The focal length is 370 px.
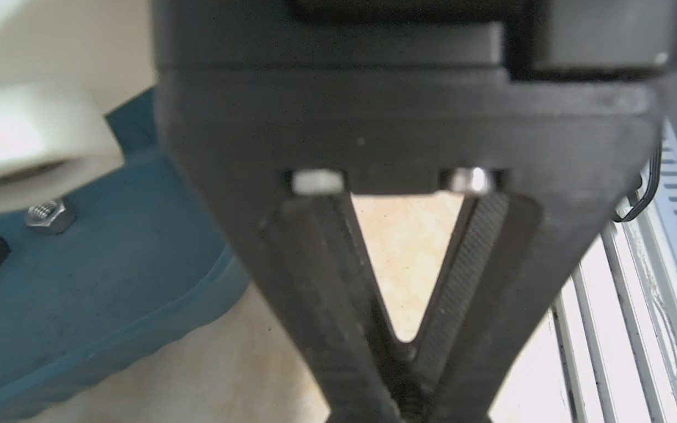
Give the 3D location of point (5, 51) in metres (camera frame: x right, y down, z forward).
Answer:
(-0.054, -0.025, 0.070)

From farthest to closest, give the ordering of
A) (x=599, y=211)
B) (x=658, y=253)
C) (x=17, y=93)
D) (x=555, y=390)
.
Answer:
(x=658, y=253), (x=555, y=390), (x=17, y=93), (x=599, y=211)

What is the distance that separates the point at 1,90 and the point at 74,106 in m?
0.01

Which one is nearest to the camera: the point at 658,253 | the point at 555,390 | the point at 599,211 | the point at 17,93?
the point at 599,211

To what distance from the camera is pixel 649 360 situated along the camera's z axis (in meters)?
0.21

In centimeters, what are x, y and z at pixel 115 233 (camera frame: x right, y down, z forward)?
(-14.6, 1.3, 27.7)

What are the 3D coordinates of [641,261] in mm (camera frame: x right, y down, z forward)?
(215, 33, 233)

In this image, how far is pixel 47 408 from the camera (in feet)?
0.76

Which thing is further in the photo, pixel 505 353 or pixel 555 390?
pixel 555 390

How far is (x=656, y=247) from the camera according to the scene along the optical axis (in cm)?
23.4

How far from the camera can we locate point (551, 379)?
214 mm

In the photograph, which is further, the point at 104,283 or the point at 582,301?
the point at 104,283

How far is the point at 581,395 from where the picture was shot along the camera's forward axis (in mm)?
208

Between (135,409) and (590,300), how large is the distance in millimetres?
284

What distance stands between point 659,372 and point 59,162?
30.2cm

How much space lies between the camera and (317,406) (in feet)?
0.72

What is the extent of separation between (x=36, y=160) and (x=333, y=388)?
0.07 m

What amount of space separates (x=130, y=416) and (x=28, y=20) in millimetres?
221

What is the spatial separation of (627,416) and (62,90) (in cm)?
28.8

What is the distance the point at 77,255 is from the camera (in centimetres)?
27.3

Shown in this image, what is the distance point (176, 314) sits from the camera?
192 millimetres

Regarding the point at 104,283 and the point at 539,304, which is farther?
the point at 104,283

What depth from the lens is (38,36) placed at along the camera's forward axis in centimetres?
7.0
